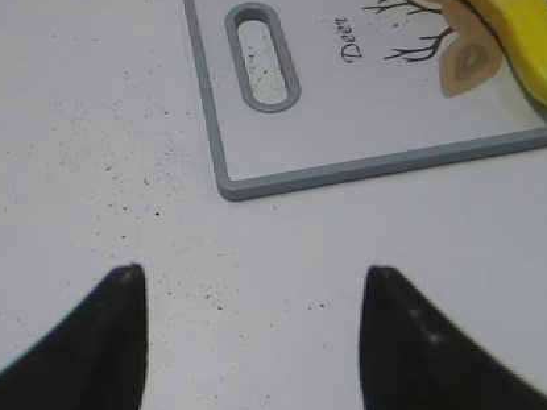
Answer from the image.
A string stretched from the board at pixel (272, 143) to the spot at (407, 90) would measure 10 cm.
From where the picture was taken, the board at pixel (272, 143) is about 42 cm away.
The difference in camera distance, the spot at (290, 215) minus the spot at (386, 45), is -7 cm.
